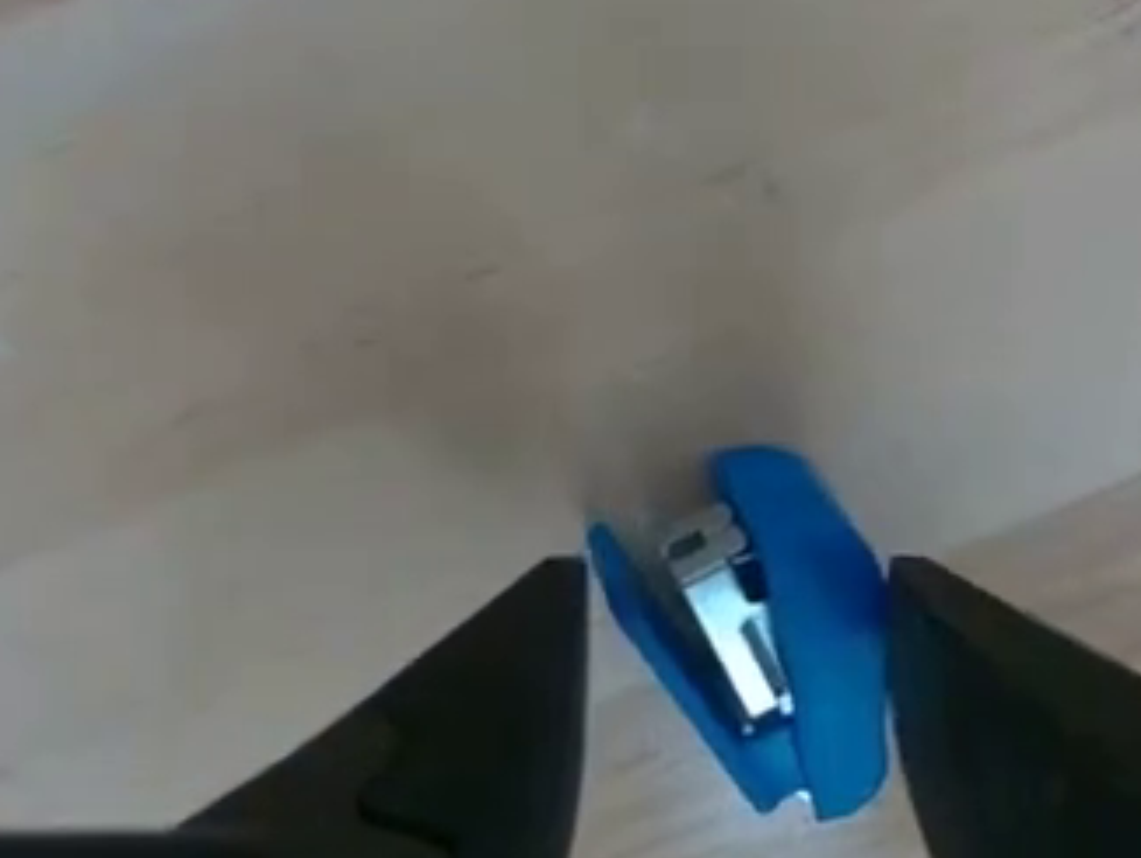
1. the blue stapler at (747, 593) how wide
Give it in mm.
26 mm
